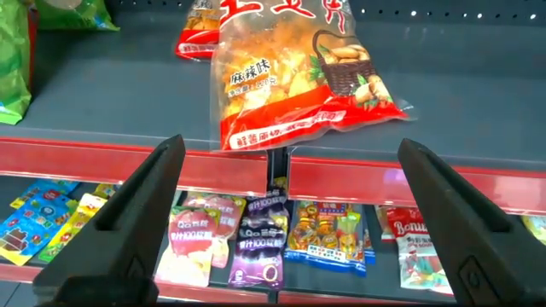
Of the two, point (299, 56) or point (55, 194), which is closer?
point (299, 56)

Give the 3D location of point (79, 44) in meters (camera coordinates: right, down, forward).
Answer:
(-0.268, -0.159, 0.384)

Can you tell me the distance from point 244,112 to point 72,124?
186mm

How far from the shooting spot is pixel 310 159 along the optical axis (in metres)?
0.238

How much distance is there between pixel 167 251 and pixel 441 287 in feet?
1.715

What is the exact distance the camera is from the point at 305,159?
0.779 ft

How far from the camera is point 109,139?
0.883ft

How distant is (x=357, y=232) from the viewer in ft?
1.823

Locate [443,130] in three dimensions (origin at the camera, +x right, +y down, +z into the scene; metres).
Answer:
(0.164, -0.026, 0.262)

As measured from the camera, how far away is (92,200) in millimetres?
569

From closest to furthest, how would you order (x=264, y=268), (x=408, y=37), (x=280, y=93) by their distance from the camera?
(x=280, y=93) → (x=408, y=37) → (x=264, y=268)

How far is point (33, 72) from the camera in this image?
1.108 ft

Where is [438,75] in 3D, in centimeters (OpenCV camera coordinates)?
(19.8, -9.8, 32.4)

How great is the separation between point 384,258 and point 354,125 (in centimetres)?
39.8

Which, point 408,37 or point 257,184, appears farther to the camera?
point 408,37

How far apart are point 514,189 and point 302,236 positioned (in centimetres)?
36.8

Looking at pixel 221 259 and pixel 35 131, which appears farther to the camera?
pixel 221 259

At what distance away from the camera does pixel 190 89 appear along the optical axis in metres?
0.315

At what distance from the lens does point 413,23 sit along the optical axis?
1.371 ft

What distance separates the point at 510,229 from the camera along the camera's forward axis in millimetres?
77

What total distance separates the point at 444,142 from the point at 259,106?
0.172 m

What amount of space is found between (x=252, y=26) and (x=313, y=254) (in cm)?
42.3

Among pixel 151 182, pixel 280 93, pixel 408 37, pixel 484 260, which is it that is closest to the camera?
pixel 484 260
